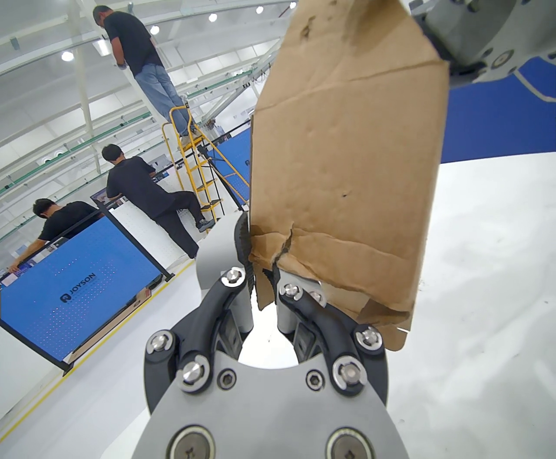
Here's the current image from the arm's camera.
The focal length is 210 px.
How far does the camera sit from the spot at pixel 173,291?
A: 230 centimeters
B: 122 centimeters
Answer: A
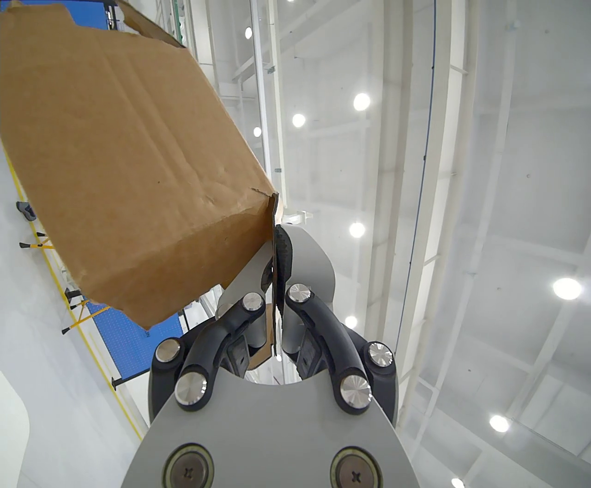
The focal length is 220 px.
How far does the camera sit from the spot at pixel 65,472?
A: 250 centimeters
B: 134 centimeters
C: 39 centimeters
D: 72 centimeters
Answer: B
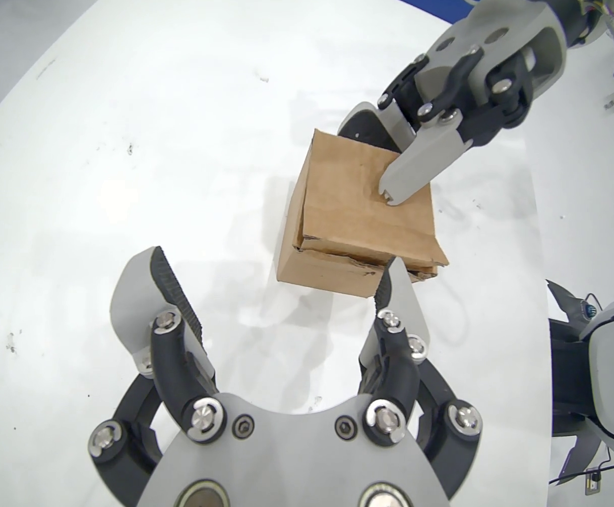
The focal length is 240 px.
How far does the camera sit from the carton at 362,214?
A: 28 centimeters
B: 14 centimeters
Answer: B
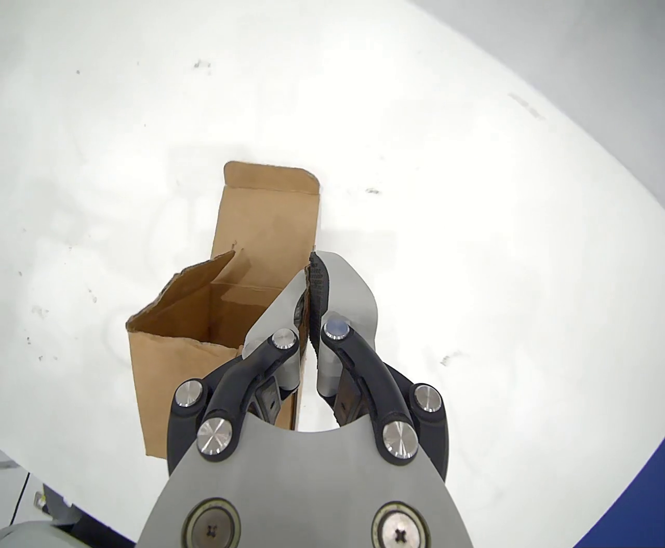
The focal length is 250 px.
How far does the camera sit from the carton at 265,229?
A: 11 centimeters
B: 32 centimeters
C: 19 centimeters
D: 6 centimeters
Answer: C
